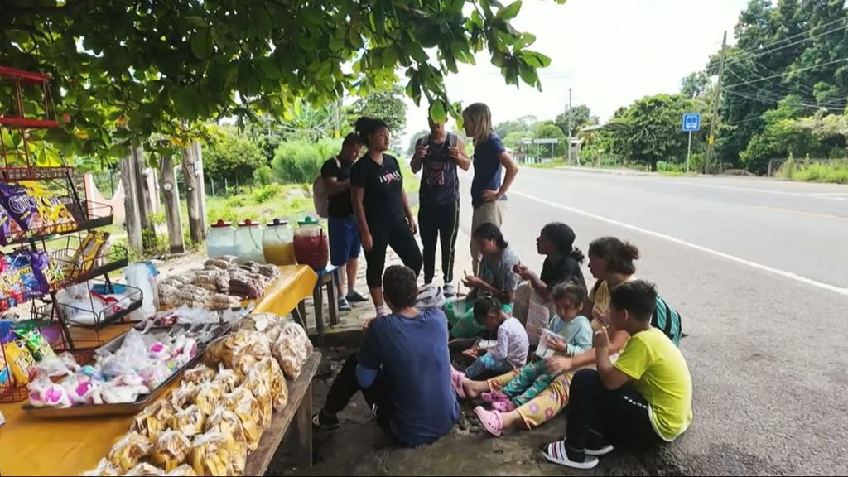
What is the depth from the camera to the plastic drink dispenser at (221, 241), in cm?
434.8
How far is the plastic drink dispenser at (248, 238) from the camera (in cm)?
440.6
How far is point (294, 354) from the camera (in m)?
2.402
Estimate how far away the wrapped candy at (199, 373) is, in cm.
202.7
